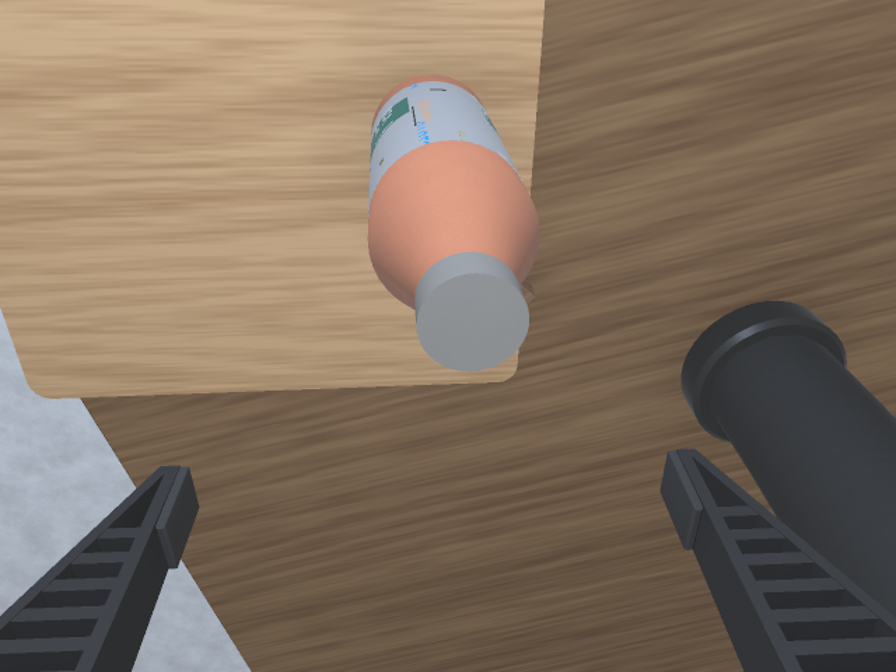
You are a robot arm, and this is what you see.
Pixel [623, 13] within 6 inches of the fingers' ends? True or false?
Answer:
false
Pixel [843, 462] within 19 inches of the fingers' ends? True or false?
Answer:
true
The bottle within 6 inches of the fingers' ends? True or false?
Answer:
true
Pixel [157, 359] within 6 inches of the fingers' ends? True or false?
Answer:
false
